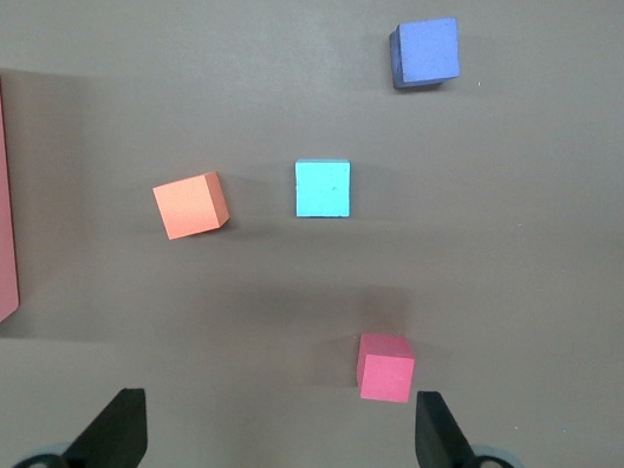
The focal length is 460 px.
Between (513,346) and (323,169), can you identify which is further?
(513,346)

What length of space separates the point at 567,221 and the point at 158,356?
1.812ft

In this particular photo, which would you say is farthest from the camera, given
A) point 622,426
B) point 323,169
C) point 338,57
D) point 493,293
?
point 622,426

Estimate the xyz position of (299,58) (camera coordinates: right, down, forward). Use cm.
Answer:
(-1.4, -20.2, 52.3)

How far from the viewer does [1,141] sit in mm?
534

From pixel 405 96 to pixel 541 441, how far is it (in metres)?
0.507

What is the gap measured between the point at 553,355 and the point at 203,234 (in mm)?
485

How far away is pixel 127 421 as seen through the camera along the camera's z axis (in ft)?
0.442

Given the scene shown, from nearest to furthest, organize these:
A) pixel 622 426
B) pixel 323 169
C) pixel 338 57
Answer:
1. pixel 323 169
2. pixel 338 57
3. pixel 622 426

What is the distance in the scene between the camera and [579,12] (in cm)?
51.1

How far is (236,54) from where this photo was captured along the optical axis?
1.713 ft

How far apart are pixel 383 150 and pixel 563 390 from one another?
0.409 metres

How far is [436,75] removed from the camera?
1.540 feet

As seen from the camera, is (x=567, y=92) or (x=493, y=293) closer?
(x=567, y=92)

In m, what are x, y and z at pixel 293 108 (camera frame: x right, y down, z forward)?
(-0.021, -0.148, 0.535)

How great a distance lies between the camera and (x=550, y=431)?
632 millimetres

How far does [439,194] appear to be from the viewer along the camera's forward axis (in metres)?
0.559

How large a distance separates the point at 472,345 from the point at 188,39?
51.8 cm

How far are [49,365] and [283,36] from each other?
1.711ft

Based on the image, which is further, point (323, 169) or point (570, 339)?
point (570, 339)

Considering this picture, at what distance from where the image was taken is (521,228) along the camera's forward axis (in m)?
0.568

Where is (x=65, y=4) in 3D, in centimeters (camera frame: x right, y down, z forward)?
(-27.9, -26.0, 51.0)

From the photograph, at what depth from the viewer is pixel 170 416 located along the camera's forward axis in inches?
24.71
